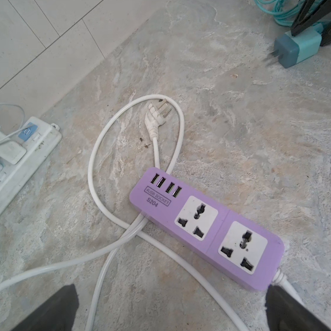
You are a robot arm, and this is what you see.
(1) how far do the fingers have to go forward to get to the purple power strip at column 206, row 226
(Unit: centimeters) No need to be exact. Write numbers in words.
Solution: Ten centimetres
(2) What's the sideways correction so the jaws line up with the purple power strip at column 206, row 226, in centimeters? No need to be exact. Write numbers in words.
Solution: Right four centimetres
